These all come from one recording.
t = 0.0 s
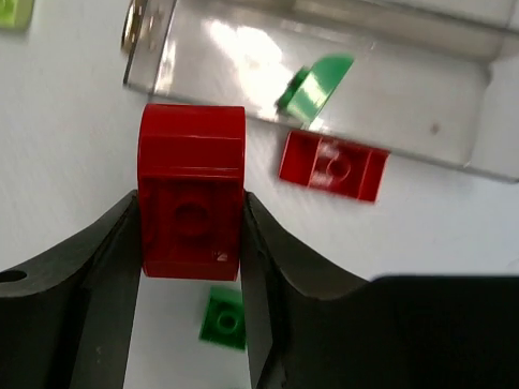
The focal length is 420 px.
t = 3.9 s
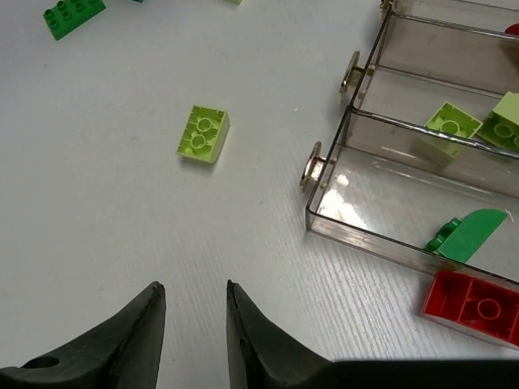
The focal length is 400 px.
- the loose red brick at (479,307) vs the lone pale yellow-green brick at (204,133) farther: lone pale yellow-green brick
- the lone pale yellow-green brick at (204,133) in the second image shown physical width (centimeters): 3.5
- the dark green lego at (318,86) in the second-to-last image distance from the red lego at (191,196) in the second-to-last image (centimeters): 15.4
